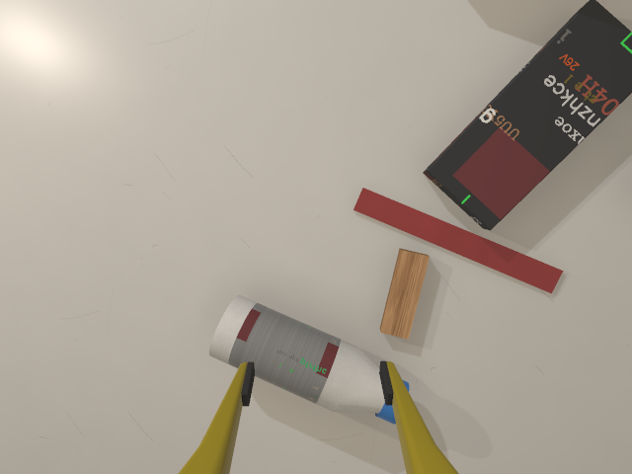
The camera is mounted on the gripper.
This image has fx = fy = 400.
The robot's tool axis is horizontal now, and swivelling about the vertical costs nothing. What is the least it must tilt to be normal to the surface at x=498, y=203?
90 deg
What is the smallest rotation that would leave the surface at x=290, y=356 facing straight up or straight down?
20 deg
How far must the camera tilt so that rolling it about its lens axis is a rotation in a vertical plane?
81 deg
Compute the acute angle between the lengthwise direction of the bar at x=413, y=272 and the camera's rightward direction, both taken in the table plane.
78 deg
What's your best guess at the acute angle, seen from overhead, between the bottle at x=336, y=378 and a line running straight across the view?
22 deg
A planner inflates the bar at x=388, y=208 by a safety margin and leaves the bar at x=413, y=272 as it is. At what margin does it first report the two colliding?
0.9 cm
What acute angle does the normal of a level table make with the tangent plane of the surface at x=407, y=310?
90 deg
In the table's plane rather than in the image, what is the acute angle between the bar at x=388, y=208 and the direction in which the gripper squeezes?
23 deg
